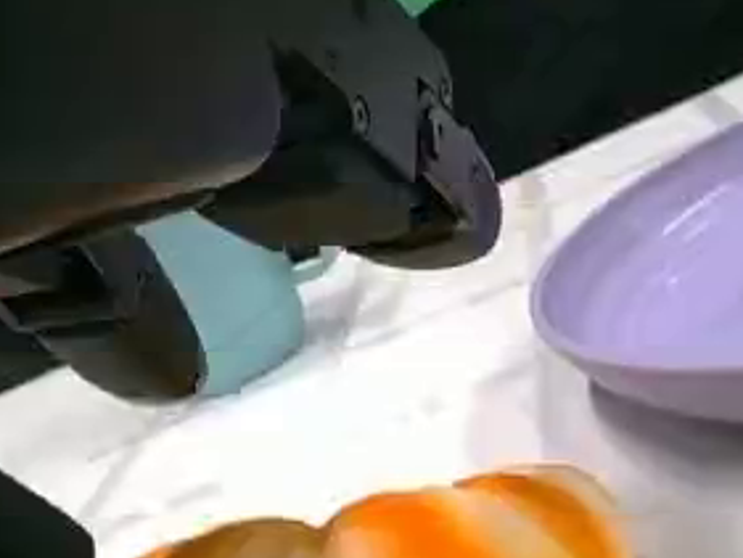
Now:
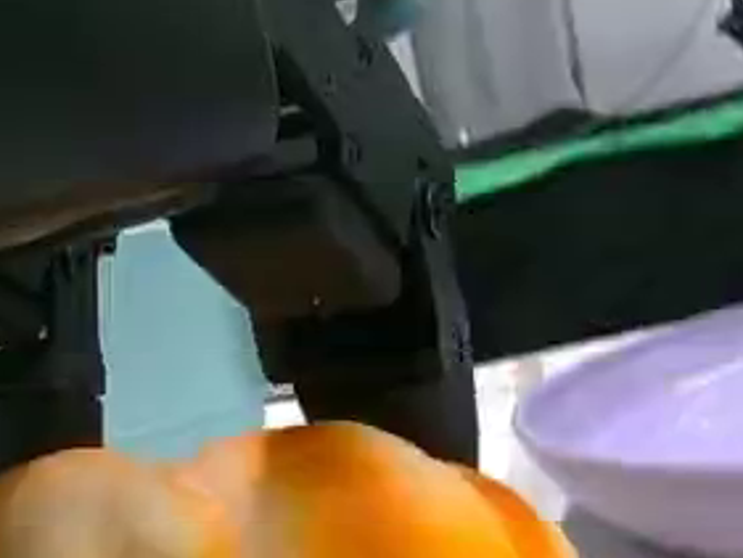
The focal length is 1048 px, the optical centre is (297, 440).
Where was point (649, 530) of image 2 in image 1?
[656, 409]
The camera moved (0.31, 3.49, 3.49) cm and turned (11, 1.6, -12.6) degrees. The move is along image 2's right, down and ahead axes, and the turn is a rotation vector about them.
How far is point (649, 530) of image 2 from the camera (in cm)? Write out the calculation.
Match in image 1: (656, 409)
Lens distortion: small
Corrected for the turn = (656, 409) rotated by (-11, -1.6, 12.6) degrees = (606, 687)
Shift in y = 687 - 530 = 157 px
Pixels from centre = 687 - 440 = 247 px
Depth = (focal length * move down - pixels from centre * move ahead) / shift = (1048 * 3.49 - 247 * 3.49) / 157 = (3657.52 - 862.03) / 157 = 2795.49 / 157 = 17.8 cm
